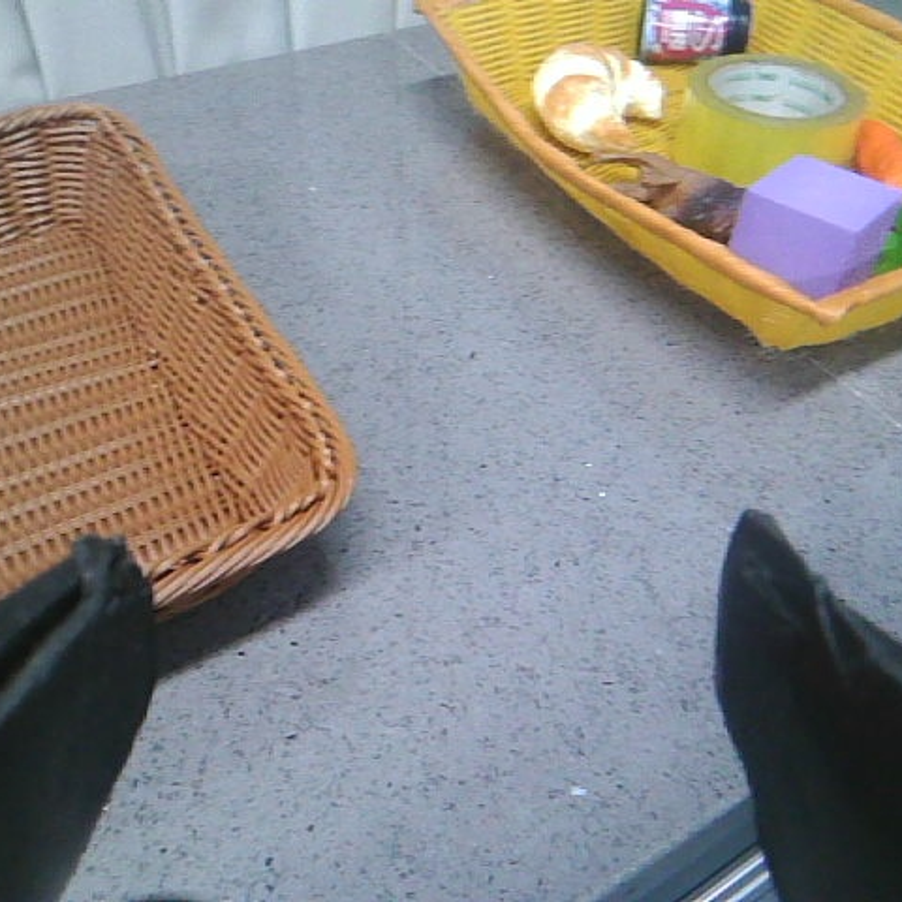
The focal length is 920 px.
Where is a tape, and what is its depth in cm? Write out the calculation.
Location: (735, 98)
Edges: (686, 99), (854, 144)
Size in pixels = √((854 - 686)² + (144 - 99)²) = 174 px
Real size ≈ 10.5 cm
Distance from the camera = focal length × real size / size in pixels = 920 × 10.5 / 174 = 55.5 cm
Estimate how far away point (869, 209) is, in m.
0.448
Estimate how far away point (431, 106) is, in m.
0.678
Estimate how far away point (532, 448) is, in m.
0.432
